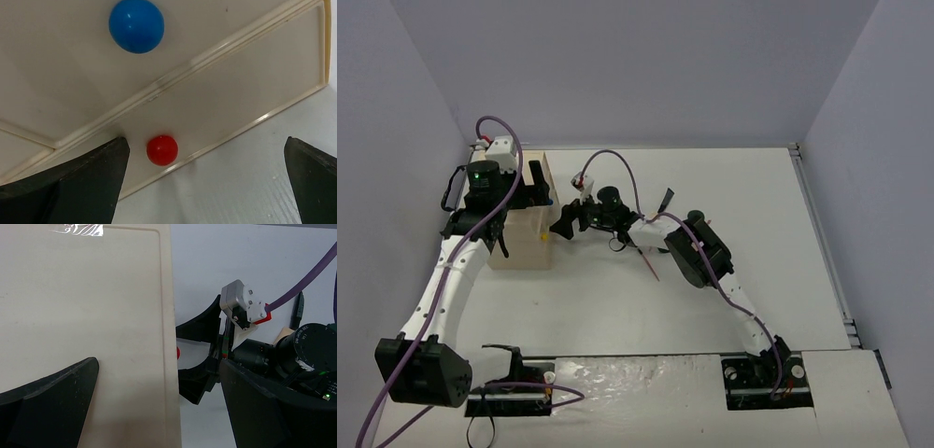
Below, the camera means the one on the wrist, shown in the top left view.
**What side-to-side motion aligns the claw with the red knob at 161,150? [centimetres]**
left: 2.5 cm

